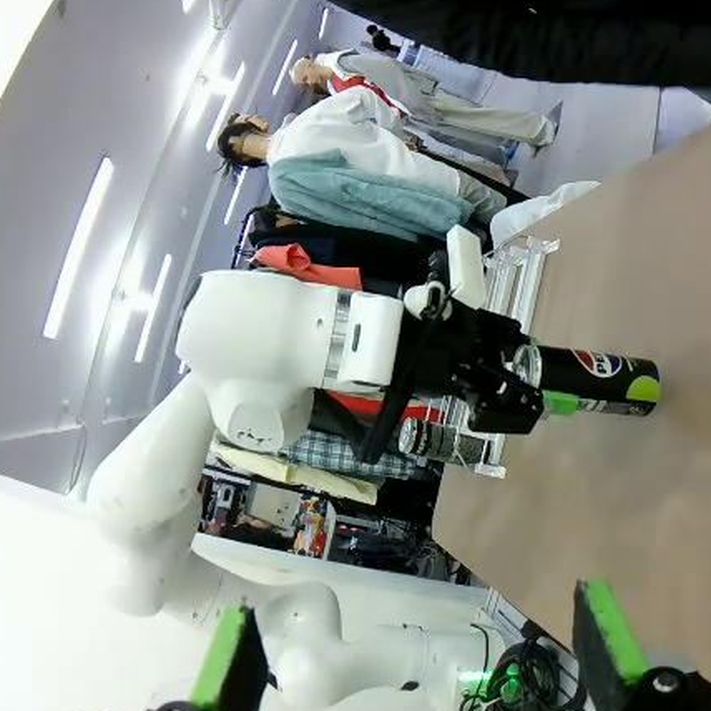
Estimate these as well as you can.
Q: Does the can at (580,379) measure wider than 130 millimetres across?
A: no
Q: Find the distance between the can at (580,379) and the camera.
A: Depth: 53.3 centimetres.
